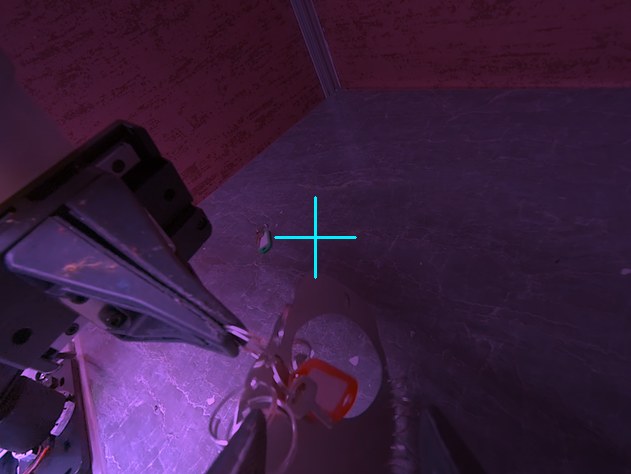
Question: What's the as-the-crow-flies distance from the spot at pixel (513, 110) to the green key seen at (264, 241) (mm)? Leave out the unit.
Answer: 412

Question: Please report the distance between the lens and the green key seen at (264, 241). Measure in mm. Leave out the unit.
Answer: 490

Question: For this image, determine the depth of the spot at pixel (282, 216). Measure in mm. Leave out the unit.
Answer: 519

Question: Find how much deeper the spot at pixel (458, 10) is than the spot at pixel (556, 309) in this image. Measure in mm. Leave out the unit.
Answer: 265

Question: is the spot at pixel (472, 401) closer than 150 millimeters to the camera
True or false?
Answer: False.

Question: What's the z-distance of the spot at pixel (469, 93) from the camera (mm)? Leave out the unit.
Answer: 537

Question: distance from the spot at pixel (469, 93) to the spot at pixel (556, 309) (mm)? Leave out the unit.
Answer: 412

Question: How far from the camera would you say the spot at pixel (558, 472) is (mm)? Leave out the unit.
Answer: 186

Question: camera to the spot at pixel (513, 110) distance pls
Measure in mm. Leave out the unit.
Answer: 454

